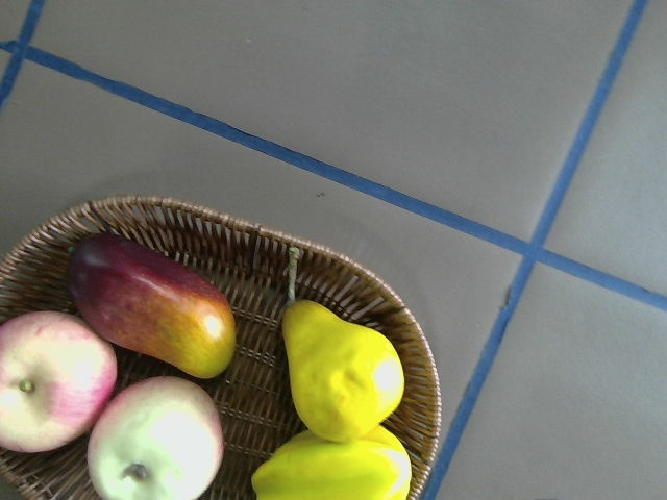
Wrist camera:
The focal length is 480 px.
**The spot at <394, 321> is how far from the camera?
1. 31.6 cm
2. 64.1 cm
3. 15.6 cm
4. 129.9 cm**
1. 31.6 cm

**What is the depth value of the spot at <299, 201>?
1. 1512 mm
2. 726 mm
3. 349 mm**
3. 349 mm

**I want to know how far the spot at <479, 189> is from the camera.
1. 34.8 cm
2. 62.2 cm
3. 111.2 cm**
1. 34.8 cm

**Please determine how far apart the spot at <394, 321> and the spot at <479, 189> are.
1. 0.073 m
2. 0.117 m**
2. 0.117 m

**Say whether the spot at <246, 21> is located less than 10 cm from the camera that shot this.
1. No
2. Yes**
1. No

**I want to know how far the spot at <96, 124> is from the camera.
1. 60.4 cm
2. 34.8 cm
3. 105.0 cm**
2. 34.8 cm

